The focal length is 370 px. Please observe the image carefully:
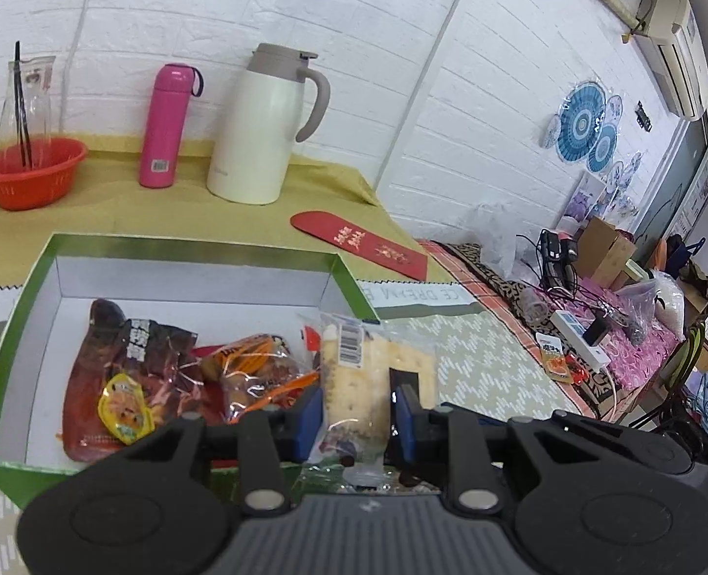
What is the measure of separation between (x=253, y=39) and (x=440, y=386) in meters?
0.599

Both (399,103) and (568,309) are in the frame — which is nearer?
(399,103)

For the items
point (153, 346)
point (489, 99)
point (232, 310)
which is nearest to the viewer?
point (153, 346)

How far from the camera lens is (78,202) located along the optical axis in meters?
0.390

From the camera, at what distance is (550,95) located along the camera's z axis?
2.731 feet

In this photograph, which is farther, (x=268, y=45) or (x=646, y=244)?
(x=646, y=244)

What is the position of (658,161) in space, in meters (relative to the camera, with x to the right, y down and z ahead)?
(1.670, -0.734, 1.403)

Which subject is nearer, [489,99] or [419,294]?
[419,294]

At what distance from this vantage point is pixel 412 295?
19.08 inches

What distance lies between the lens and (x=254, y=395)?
0.213 meters

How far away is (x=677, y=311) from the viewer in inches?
50.55

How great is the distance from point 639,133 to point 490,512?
1.832 meters

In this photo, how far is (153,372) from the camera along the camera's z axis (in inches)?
8.40

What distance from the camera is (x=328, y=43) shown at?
1.816 feet

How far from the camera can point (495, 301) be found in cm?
75.5

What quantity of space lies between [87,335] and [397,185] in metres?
0.728

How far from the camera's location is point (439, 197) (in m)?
0.906

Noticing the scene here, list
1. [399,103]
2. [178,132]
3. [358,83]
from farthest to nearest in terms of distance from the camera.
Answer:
1. [399,103]
2. [358,83]
3. [178,132]

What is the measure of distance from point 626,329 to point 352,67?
1157mm

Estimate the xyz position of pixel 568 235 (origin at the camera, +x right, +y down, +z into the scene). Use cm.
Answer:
(86.4, -22.0, 128.1)

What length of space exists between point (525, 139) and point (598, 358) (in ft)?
2.081

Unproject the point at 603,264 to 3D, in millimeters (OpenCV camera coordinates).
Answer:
(994, -107, 1213)

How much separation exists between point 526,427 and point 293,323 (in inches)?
11.33
